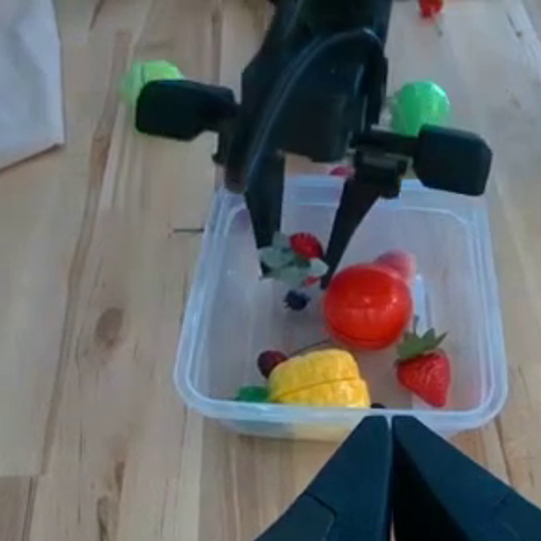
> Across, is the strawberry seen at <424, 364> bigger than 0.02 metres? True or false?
true
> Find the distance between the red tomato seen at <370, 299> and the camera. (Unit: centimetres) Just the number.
36.6
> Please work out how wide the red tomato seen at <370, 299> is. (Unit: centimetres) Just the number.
5.4
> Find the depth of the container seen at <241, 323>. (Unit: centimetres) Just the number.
40.1
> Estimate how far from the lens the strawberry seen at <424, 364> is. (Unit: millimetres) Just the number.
362
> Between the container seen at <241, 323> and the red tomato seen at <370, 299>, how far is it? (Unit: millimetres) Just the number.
91
